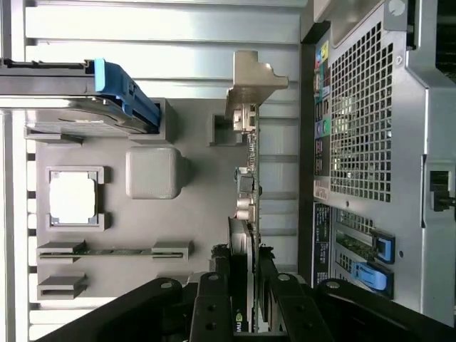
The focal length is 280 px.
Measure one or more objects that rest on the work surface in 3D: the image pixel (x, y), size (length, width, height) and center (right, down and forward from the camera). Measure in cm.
gray component tray: [64, 287], [4.0, 1.8, 3.1], [-16.6, 11.5, 28.3] cm
gray component tray: [68, 246], [3.8, 1.8, 3.2], [-16.5, 8.0, 28.1] cm
gray component tray: [100, 222], [6.6, 6.2, 2.0], [-15.1, 2.8, 28.7] cm

